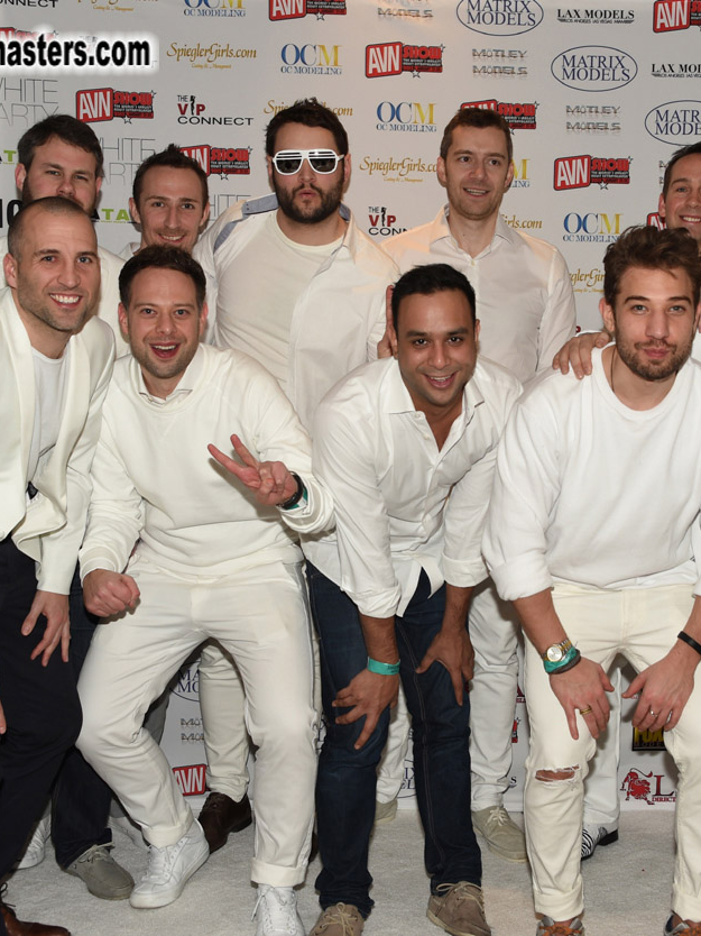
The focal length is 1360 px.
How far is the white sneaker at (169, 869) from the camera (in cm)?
315.0
